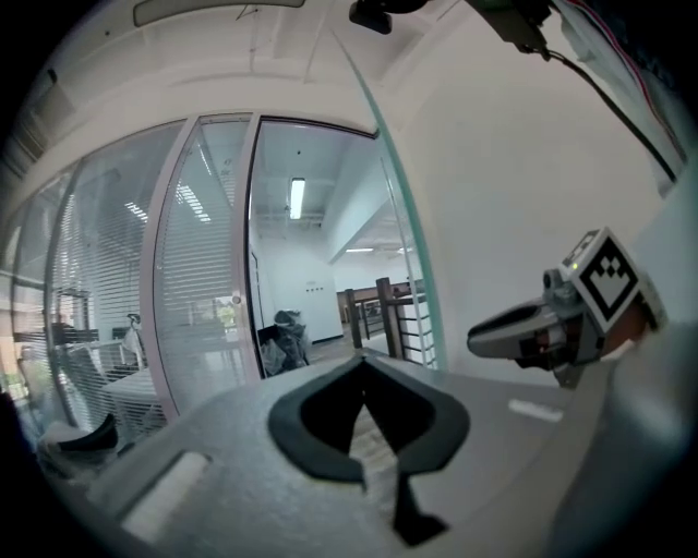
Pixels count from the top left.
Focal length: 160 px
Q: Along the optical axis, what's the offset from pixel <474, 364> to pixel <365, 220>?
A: The depth of pixel <365, 220> exceeds that of pixel <474, 364> by 4.7 feet.
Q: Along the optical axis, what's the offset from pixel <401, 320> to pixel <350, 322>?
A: The depth of pixel <350, 322> exceeds that of pixel <401, 320> by 4.3 feet.
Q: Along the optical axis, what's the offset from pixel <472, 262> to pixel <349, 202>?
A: The depth of pixel <349, 202> exceeds that of pixel <472, 262> by 6.1 feet.
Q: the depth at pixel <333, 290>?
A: The range from the camera to pixel <333, 290> is 14.1 feet.
